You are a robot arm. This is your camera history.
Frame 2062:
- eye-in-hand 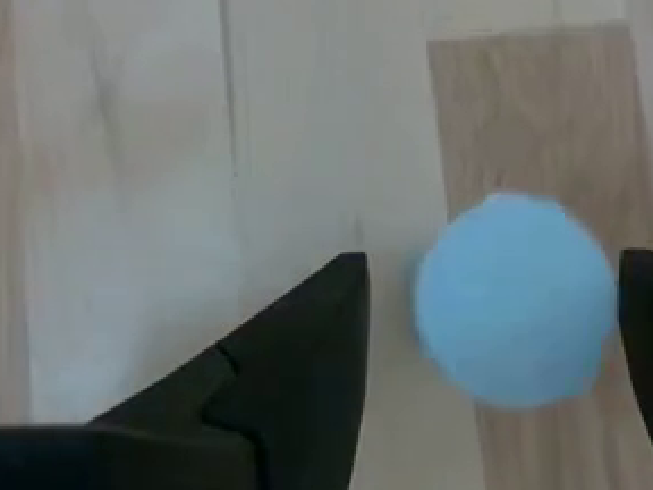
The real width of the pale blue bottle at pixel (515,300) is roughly 26 millimeters.
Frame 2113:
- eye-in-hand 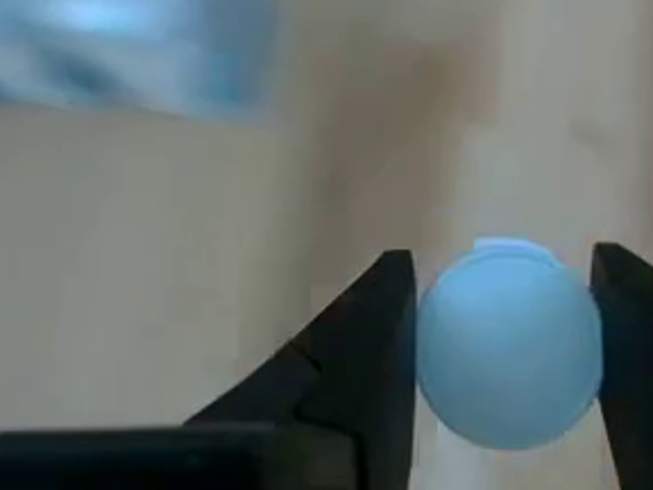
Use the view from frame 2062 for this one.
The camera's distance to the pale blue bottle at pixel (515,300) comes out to 94 millimeters.
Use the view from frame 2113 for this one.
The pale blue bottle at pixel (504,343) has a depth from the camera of 94 millimeters.
